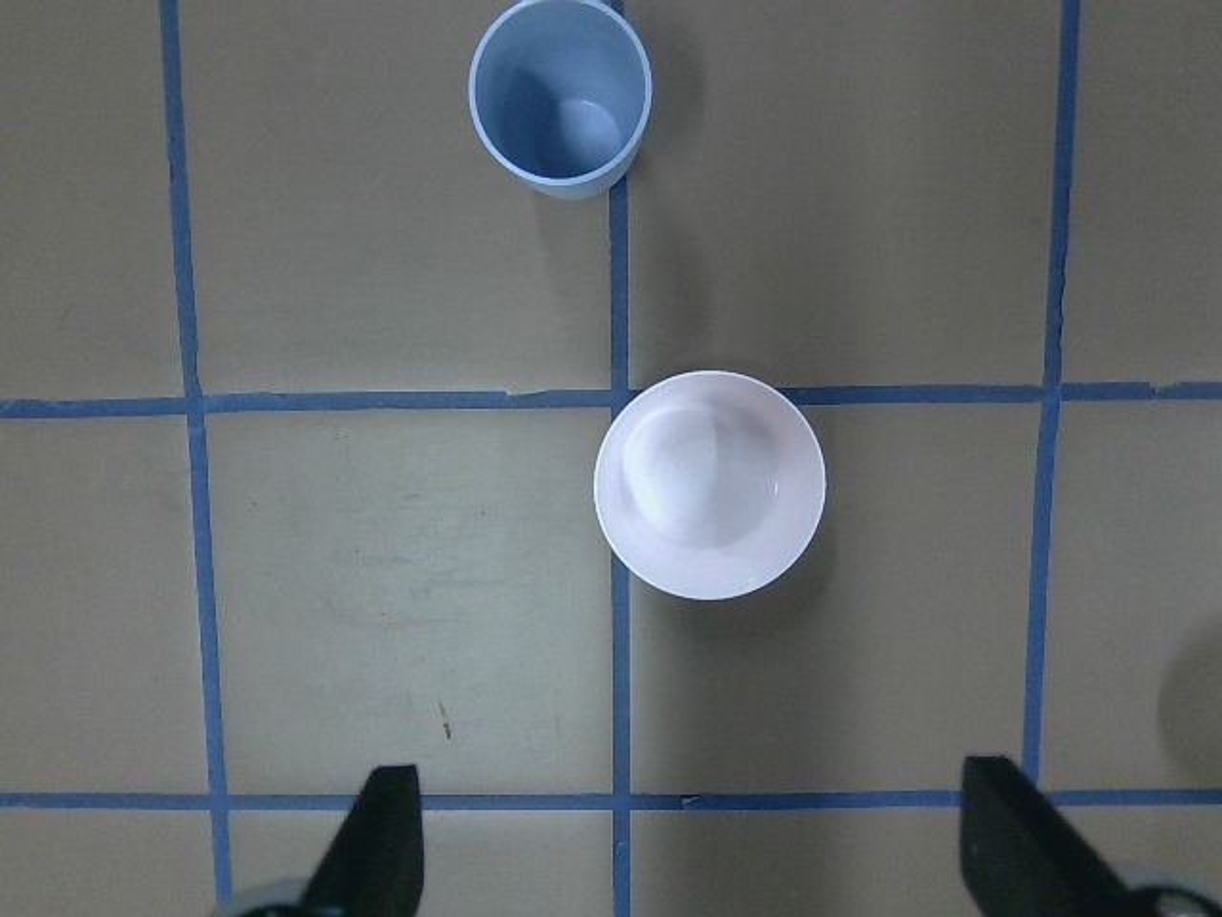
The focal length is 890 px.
**Question:** need width of the pale pink bowl
(in cm) Tell me briefly.
**Answer:** Somewhere near 12.0 cm.

**Question:** what depth is the pale pink bowl at
(in cm) Tell me briefly.
**Answer:** 49.3 cm or so.

